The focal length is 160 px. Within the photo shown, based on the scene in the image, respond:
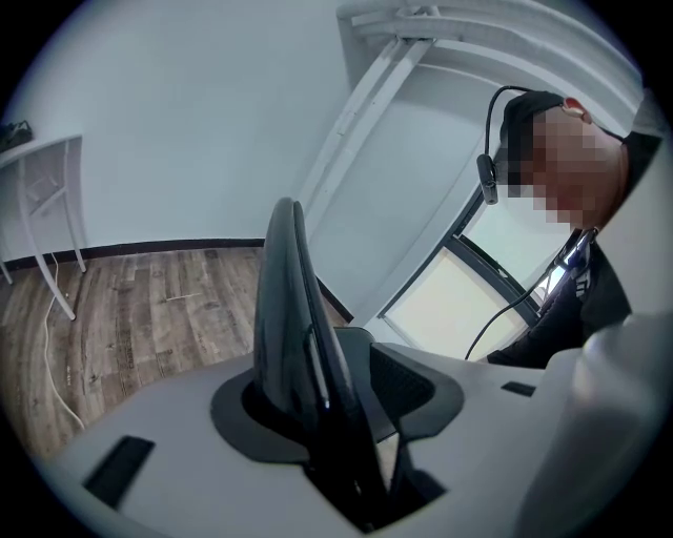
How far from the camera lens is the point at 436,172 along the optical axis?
2.301 feet

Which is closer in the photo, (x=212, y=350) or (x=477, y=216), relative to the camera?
(x=212, y=350)

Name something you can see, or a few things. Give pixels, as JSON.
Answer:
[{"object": "white rack", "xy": [28, 226]}]

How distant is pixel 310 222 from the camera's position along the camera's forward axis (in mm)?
1019

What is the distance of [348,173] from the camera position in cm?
105.0

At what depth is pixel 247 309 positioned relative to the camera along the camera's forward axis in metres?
0.869

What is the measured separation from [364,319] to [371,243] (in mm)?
532

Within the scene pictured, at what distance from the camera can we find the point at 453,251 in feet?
3.157

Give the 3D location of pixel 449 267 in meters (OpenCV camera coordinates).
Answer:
(0.846, -0.014, 1.043)

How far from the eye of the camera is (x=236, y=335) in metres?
0.717

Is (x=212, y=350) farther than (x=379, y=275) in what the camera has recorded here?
No

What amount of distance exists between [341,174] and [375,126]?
49.2 cm

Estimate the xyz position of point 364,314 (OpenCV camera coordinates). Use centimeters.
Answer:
(19.4, 31.7, 107.2)

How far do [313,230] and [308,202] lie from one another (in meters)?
0.195

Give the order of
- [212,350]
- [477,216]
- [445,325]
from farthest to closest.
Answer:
1. [445,325]
2. [477,216]
3. [212,350]

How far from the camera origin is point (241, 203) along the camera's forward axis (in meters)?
1.028

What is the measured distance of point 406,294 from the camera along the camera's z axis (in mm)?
1276

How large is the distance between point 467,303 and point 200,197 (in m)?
2.007
